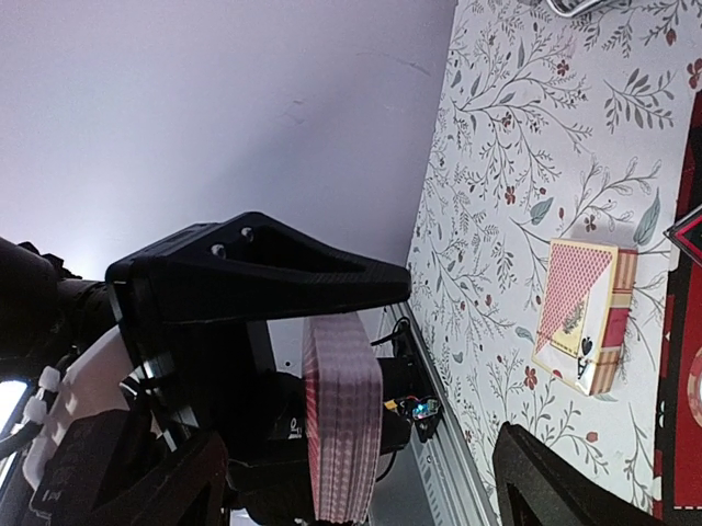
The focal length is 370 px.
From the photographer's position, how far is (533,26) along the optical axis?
0.266 metres

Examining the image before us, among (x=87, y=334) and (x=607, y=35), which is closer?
(x=87, y=334)

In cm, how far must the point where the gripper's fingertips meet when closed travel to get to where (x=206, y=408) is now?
6.7

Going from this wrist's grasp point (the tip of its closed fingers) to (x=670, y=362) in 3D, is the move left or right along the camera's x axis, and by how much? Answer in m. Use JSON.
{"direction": "right", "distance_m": 0.165}

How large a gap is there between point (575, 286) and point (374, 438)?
0.182m

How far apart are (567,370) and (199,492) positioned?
21.8 centimetres

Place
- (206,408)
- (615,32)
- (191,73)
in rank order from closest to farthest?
(206,408) < (615,32) < (191,73)

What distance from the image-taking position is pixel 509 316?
31.5 cm

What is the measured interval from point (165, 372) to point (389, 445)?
0.295 ft

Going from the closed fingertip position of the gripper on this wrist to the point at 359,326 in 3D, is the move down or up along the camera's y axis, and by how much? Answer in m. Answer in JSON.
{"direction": "up", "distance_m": 0.034}

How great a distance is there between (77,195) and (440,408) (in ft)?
2.245

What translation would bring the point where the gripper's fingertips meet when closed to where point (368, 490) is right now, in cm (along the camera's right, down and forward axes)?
(0.3, 1.5, 0.2)

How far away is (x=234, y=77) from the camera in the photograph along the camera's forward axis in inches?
19.70

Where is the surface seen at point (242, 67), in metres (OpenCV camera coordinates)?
(-0.165, -0.291, 0.495)

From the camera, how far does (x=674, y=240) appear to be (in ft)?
0.466

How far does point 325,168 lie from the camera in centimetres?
59.3

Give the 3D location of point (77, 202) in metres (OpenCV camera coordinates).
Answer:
(-0.500, -0.107, 0.547)

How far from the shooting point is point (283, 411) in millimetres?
152

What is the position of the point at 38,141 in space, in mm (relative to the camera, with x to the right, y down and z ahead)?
(-556, -211, 477)

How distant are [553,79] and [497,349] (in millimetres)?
244

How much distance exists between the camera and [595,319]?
187mm

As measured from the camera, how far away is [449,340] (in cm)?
43.6

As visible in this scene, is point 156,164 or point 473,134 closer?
point 473,134

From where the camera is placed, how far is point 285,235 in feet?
0.470

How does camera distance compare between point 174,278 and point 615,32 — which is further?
point 615,32

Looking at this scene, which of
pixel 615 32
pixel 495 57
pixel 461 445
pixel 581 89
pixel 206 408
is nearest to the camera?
pixel 206 408

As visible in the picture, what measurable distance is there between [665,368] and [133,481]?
0.235m
